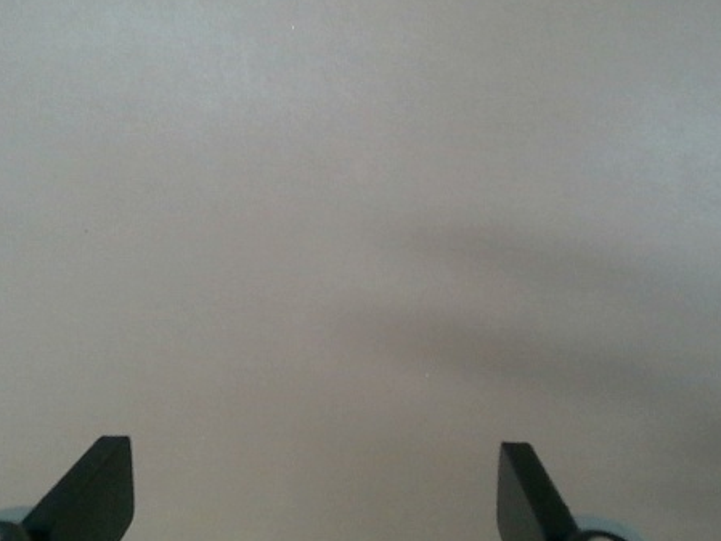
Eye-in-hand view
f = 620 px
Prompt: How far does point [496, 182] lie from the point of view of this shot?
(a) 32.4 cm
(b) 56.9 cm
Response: b

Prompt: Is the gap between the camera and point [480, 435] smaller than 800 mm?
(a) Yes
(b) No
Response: a

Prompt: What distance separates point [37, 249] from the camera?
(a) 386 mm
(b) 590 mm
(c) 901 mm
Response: b

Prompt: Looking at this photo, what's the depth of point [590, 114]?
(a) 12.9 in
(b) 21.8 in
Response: b

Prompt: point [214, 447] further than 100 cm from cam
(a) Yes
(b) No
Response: b

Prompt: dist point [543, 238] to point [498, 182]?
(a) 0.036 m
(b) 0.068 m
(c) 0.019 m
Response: b

